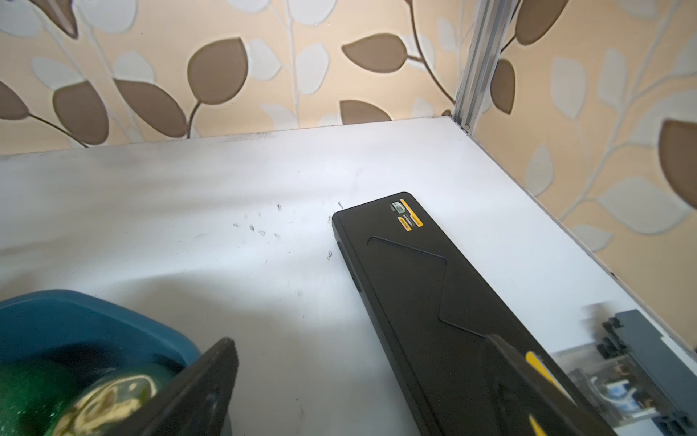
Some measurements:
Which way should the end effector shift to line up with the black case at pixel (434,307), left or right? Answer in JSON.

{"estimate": "right"}

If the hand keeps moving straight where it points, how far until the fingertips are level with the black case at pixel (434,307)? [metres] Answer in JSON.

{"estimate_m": 0.070}

